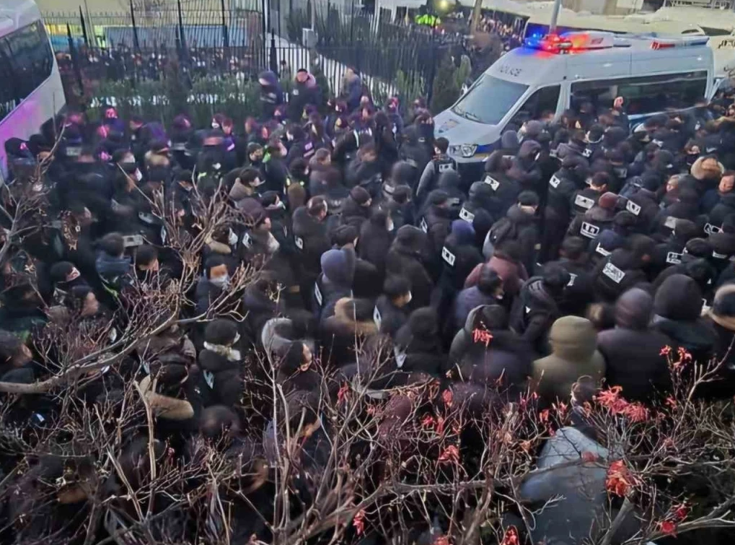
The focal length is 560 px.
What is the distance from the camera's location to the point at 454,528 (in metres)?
2.51

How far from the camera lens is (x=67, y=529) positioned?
114 inches

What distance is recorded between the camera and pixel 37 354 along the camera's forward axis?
3.63 metres

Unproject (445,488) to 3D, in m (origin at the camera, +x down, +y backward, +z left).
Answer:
(0.93, -2.46, -0.33)

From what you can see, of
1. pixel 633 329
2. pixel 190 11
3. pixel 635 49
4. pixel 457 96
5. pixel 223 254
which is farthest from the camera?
pixel 190 11

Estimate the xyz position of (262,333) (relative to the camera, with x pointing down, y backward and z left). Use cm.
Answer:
(40, -363, 68)

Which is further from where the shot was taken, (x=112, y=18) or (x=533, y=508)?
(x=112, y=18)

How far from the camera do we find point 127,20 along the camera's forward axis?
18751 mm

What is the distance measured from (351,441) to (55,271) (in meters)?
2.70

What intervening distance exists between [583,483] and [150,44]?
53.5ft

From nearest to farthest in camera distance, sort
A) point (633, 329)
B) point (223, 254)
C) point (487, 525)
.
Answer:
point (487, 525), point (633, 329), point (223, 254)

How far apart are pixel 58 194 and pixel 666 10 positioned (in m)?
16.6

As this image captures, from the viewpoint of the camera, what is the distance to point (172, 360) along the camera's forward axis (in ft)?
10.2

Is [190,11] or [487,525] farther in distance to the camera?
[190,11]

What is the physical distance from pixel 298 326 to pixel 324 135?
4.45 m

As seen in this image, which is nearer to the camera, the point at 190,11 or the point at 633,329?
the point at 633,329

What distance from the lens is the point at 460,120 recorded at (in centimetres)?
852

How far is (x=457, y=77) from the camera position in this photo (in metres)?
11.5

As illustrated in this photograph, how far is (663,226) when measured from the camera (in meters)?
5.09

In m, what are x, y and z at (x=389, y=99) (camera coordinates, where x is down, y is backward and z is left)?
(-3.05, -9.71, -0.38)

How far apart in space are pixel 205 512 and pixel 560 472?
186 cm

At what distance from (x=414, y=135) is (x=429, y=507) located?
5.11 meters

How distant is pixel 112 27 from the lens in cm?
1687
